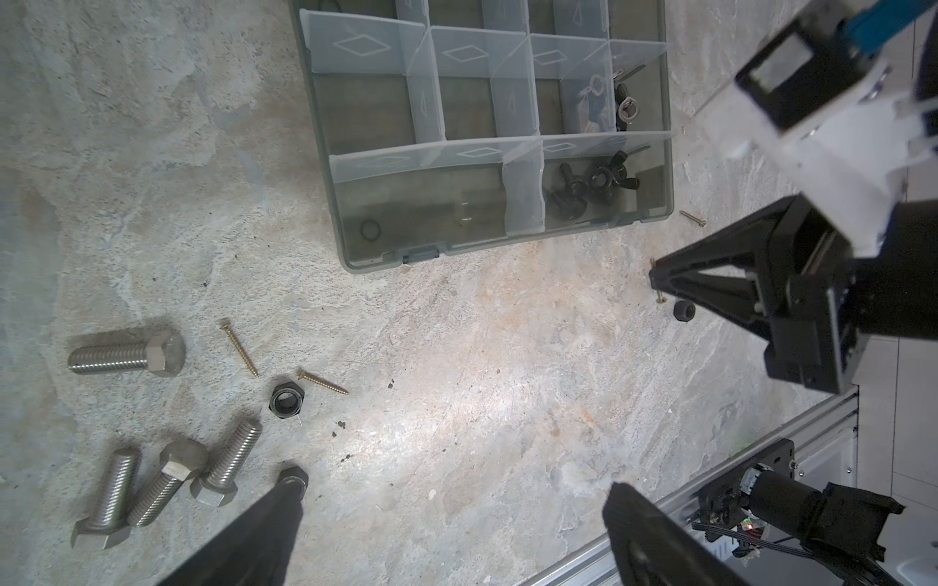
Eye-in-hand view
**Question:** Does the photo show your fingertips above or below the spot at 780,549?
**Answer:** above

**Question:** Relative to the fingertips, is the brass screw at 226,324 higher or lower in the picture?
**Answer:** higher

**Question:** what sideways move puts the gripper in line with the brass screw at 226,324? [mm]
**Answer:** 151mm left

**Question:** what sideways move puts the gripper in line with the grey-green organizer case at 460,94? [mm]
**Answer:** 10mm right

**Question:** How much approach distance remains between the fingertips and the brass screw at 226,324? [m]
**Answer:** 0.137m

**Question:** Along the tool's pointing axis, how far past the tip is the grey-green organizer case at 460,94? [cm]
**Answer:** 25.3cm

